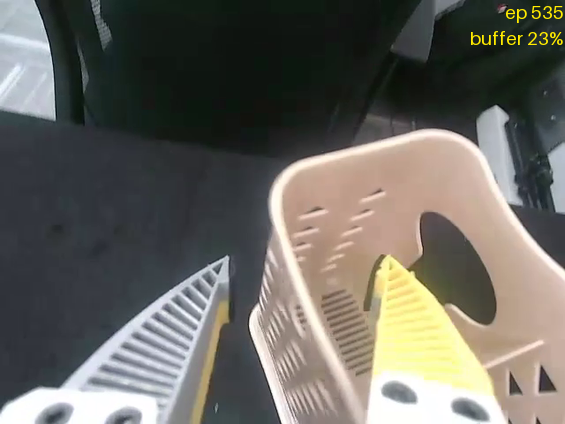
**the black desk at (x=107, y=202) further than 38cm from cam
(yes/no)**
no

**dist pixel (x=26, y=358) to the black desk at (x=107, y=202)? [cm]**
10.1cm

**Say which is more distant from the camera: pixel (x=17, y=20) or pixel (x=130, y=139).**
pixel (x=17, y=20)

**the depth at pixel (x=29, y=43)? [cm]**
115.9cm

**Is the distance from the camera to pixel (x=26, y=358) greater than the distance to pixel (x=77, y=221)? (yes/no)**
no

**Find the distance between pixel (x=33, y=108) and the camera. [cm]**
105.6cm

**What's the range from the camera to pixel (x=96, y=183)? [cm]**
27.5cm

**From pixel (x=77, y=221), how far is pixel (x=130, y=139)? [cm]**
7.2cm

